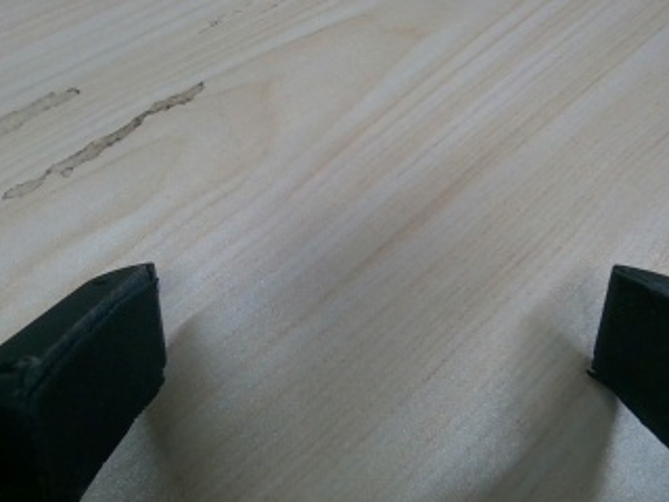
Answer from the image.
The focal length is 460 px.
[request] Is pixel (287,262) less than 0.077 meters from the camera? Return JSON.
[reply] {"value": false}
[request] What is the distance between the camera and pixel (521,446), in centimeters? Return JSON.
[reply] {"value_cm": 9.5}
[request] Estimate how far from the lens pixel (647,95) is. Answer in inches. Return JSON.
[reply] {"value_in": 5.4}
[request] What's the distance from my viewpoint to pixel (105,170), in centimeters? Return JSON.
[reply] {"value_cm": 12.6}
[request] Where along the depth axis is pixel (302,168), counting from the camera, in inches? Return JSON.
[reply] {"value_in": 5.0}
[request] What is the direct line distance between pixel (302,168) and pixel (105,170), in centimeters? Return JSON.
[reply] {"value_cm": 5.5}
